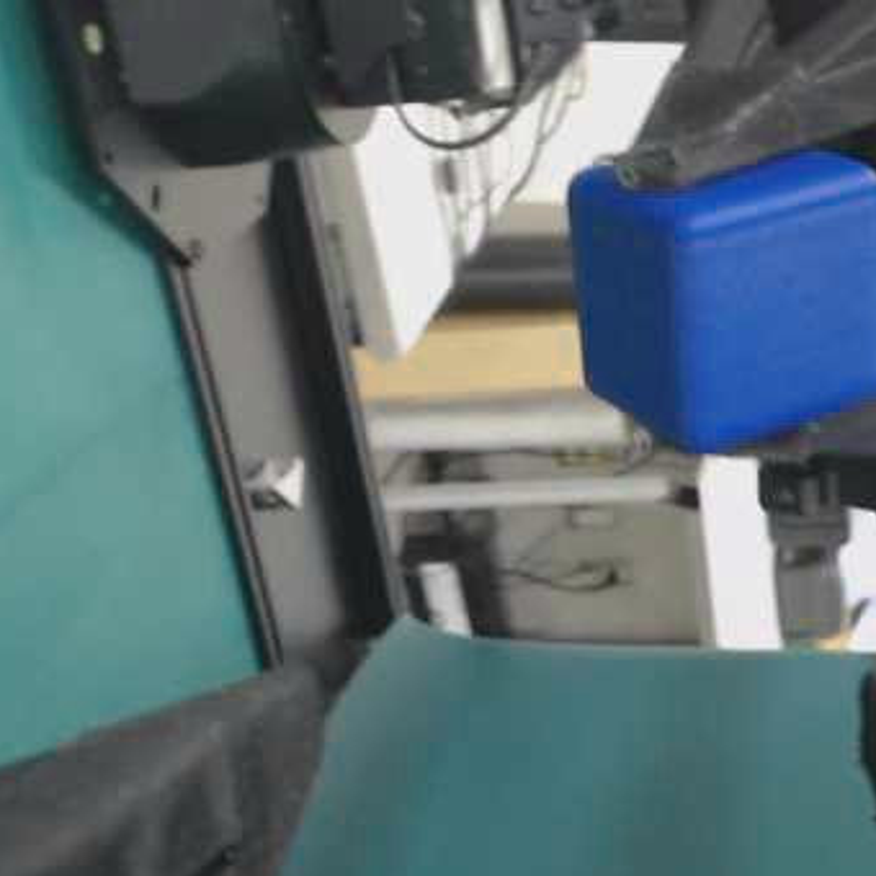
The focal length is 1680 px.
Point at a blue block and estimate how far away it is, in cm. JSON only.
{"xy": [733, 289], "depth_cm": 25.7}
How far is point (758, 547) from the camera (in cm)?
198.6
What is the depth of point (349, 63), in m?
0.61
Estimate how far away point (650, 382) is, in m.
0.27
